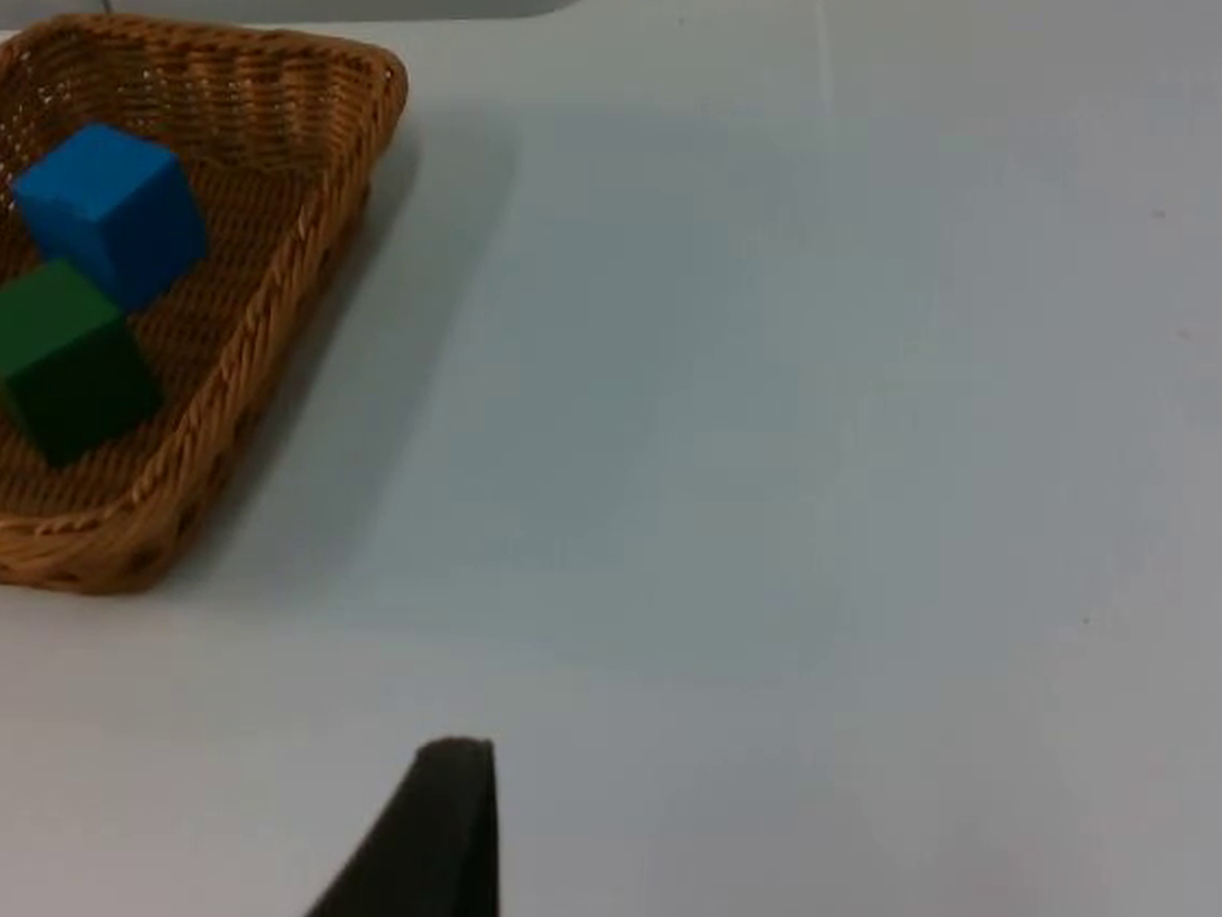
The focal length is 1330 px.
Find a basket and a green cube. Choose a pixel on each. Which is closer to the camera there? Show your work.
Basket: pixel (280, 121), depth ≈ 61.8 cm
Green cube: pixel (57, 354), depth ≈ 48.3 cm
Comparison: 48.3 < 61.8
Answer: green cube
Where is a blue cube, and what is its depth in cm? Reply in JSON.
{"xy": [105, 204], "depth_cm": 53.6}
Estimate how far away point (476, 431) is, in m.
0.53
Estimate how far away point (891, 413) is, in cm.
52.1
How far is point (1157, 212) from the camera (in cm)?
58.6
